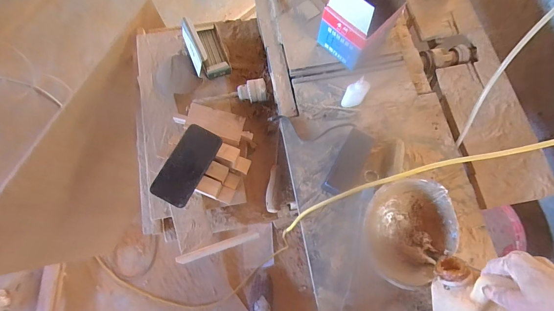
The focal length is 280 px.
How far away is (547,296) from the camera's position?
0.26 metres

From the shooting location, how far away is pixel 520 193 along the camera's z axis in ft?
1.79

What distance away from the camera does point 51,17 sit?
1.33 m

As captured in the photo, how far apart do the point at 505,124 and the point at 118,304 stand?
1.39m

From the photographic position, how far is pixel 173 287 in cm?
112.6

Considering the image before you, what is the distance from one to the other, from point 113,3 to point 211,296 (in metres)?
1.52

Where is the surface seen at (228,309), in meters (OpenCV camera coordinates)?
(-0.192, 0.608, 1.092)

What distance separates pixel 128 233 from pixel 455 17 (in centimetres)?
132.0

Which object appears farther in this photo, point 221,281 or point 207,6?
point 207,6

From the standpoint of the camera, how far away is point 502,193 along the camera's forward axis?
54.3cm

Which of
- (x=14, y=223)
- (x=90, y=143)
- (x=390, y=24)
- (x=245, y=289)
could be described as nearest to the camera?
(x=390, y=24)

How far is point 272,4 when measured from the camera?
666 millimetres

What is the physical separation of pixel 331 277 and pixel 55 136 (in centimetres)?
68.1

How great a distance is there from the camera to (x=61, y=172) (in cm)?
71.2

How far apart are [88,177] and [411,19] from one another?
964 mm

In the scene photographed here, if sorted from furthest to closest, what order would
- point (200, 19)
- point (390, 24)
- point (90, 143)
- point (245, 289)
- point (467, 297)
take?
point (200, 19) → point (245, 289) → point (90, 143) → point (390, 24) → point (467, 297)

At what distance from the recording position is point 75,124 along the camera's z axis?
2.252 feet

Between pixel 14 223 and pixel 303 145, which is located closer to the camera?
pixel 303 145

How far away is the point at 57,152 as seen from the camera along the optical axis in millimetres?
667

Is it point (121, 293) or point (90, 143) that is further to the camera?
point (121, 293)

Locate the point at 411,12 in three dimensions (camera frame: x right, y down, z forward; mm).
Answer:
(322, -343, 664)

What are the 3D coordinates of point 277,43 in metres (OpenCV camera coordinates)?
(0.002, -0.259, 0.641)

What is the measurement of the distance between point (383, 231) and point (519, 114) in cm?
39.6
